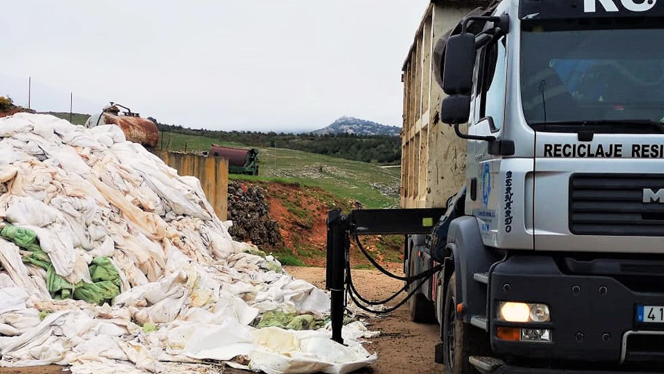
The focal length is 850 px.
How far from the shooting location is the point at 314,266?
21528mm

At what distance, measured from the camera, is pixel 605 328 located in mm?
5427

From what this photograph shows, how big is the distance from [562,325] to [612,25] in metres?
2.01

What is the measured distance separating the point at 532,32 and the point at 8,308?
5.82m

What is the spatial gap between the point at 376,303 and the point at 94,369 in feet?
11.4

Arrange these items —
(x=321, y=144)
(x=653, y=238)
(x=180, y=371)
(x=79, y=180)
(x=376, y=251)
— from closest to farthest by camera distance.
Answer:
(x=653, y=238)
(x=180, y=371)
(x=79, y=180)
(x=376, y=251)
(x=321, y=144)

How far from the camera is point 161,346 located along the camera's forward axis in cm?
813

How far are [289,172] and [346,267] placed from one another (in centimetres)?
3728

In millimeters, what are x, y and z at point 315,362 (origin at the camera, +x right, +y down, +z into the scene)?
(-148, 1572, 7636)

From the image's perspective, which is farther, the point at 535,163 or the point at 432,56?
the point at 432,56

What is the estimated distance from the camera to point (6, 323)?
8257 mm

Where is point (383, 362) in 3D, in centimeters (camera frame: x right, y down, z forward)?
(51, 173, 844)

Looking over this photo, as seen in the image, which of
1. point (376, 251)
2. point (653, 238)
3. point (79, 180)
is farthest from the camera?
point (376, 251)

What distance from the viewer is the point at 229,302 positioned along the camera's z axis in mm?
9744

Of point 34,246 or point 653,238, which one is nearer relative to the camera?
point 653,238

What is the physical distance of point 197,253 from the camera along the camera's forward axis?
11.4 metres

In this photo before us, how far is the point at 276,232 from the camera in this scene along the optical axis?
2522cm

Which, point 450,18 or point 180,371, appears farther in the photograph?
point 450,18

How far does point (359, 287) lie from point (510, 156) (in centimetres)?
1053

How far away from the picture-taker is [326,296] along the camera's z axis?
11203mm

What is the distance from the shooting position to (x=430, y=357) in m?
8.86

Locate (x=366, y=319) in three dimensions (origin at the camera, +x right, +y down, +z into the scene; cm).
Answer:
(46, 178, 1151)

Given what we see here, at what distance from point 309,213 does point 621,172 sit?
2506cm
